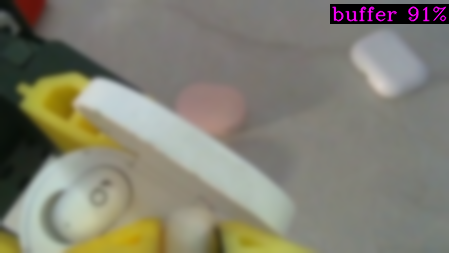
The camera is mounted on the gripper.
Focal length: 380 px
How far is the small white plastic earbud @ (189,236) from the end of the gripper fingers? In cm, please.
1.2 centimetres
